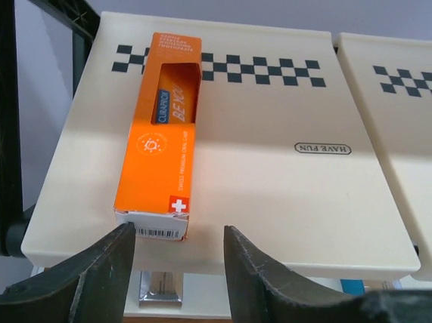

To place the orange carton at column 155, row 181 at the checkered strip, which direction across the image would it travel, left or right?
right
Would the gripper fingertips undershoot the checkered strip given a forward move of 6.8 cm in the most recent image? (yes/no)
yes
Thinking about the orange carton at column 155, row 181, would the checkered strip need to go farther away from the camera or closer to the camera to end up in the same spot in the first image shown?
closer
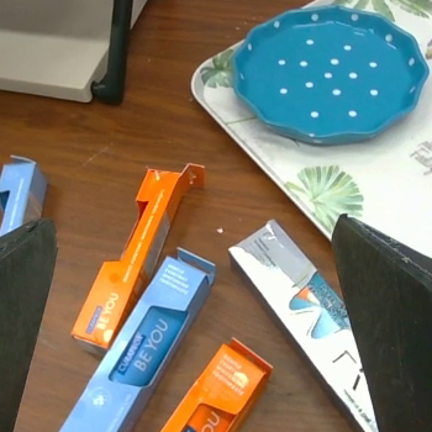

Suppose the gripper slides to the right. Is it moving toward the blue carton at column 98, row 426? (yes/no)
no
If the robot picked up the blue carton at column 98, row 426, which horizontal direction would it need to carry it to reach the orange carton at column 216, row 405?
right
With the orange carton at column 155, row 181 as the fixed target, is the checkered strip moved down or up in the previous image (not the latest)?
down
